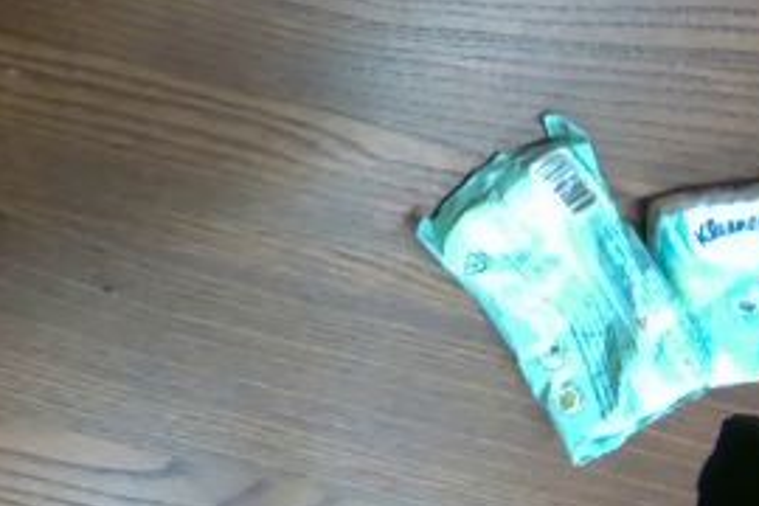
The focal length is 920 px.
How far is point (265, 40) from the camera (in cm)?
37.1
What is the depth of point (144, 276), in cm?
38.6
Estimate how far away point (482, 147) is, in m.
0.376
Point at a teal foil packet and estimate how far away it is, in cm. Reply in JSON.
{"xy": [527, 231], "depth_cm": 35.7}
